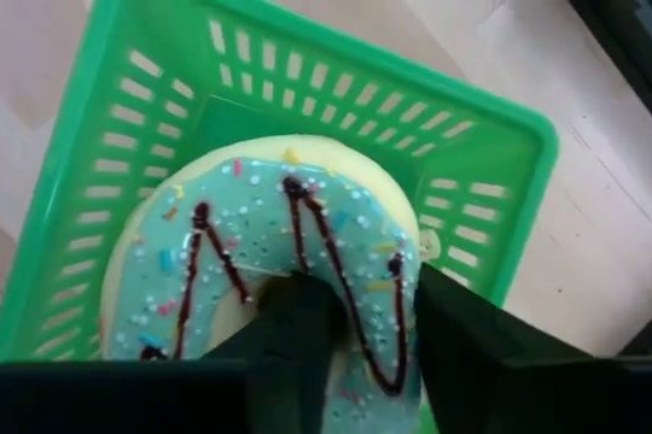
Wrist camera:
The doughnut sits 3.8 cm from the gripper's fingertips.
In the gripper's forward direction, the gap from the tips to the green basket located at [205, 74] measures 3.3 cm.
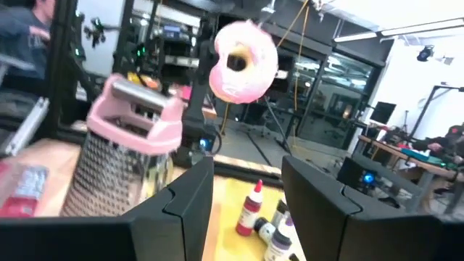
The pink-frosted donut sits 15.6 cm from the gripper's fingertips.
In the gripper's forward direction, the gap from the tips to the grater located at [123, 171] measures 15.3 cm.
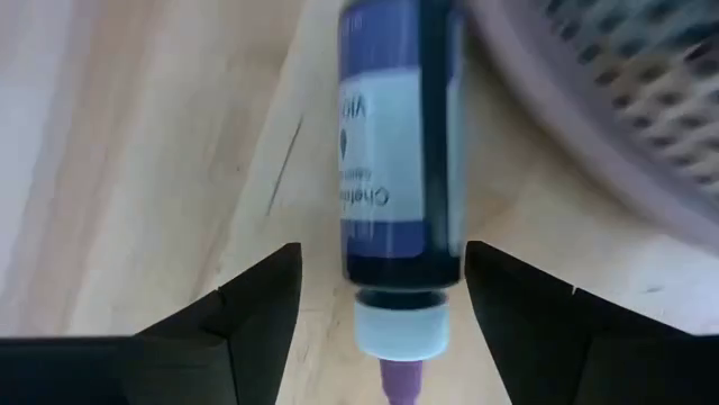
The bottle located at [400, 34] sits 6.2 cm from the gripper's fingertips.
